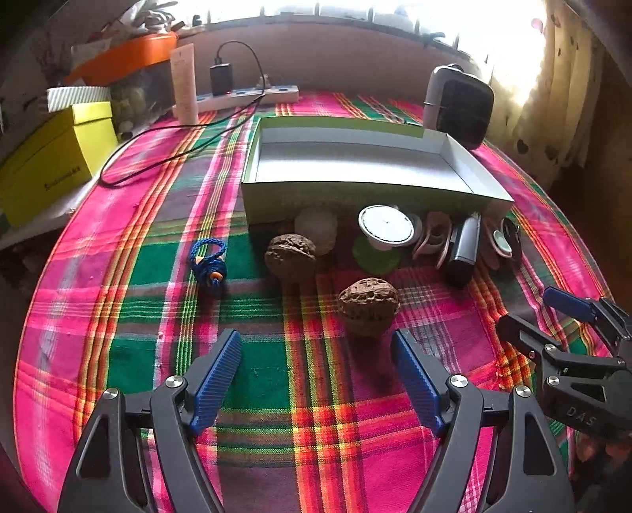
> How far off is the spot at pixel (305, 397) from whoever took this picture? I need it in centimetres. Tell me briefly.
Maybe 10.5 centimetres.
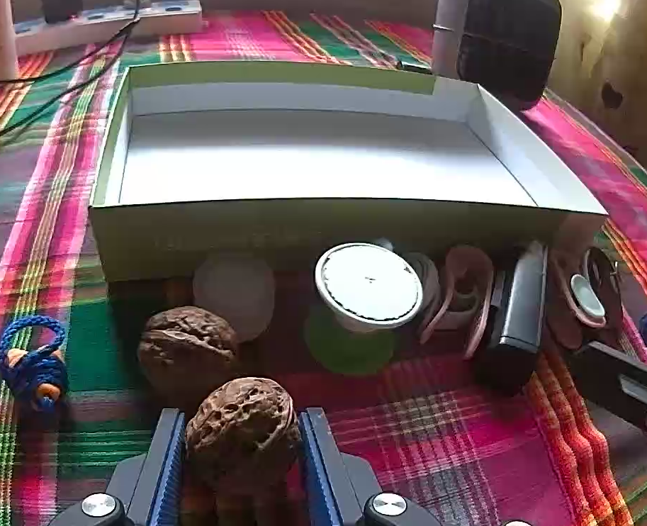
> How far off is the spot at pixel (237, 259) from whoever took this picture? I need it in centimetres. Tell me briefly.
Maybe 14.6 centimetres.
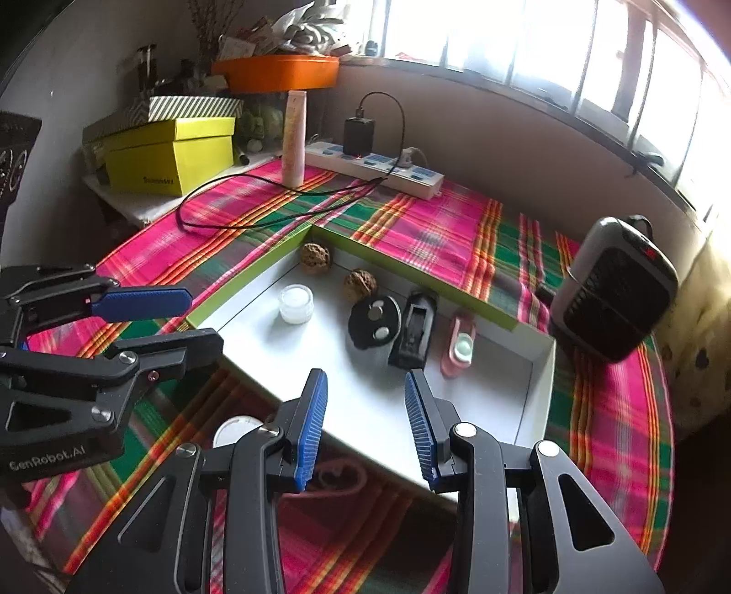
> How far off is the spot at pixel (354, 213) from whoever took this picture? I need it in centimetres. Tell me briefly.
Maybe 33.9 centimetres.
